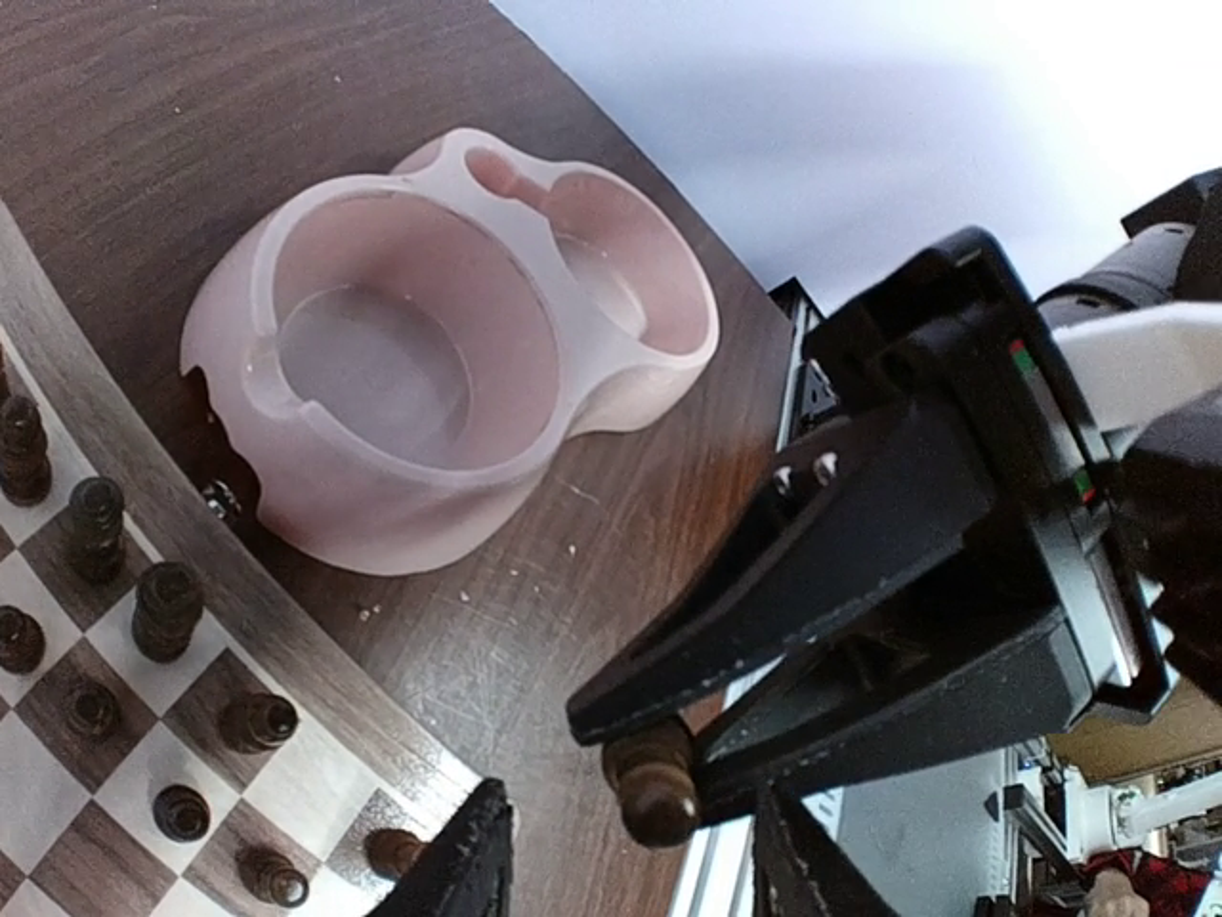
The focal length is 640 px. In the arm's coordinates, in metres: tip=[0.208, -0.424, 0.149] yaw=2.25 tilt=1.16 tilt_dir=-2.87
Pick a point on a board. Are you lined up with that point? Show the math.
Board: pixel (358, 772)
Where the gripper would land if lowered straight down: (634, 810)
Error right in the image ≈ -0.007 m
Error up in the image ≈ 0.010 m
Image right, in the arm's axes = (cos(yaw), sin(yaw)) = (cos(2.25), sin(2.25)) = (-0.628, 0.778)
Image up, in the arm's axes = (-sin(yaw), cos(yaw)) = (-0.778, -0.628)
Move = error right × image right + error up × image up = -0.007 × (-0.628, 0.778) + 0.010 × (-0.778, -0.628) = (-0.003, -0.012) m
New position = tip + move = (0.208, -0.424) + (-0.003, -0.012) = (0.205, -0.436) m
Length of the move = √((-0.003)² + (-0.012)²) = 0.012 m
Lined up (within 0.02 m)? 0.012 < 0.02, so yes
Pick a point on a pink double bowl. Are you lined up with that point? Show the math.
Pink double bowl: pixel (405, 339)
Where the gripper would land if lowered straight down: (634, 810)
Error right in the image ≈ -0.019 m
Error up in the image ≈ 0.189 m
Image right, in the arm's axes = (cos(yaw), sin(yaw)) = (cos(2.25), sin(2.25)) = (-0.628, 0.778)
Image up, in the arm's axes = (-sin(yaw), cos(yaw)) = (-0.778, -0.628)
Move = error right × image right + error up × image up = -0.019 × (-0.628, 0.778) + 0.189 × (-0.778, -0.628) = (-0.135, -0.133) m
New position = tip + move = (0.208, -0.424) + (-0.135, -0.133) = (0.073, -0.557) m
Length of the move = √((-0.135)² + (-0.133)²) = 0.190 m
Lined up (within 0.02 m)? 0.190 ≥ 0.02, so no
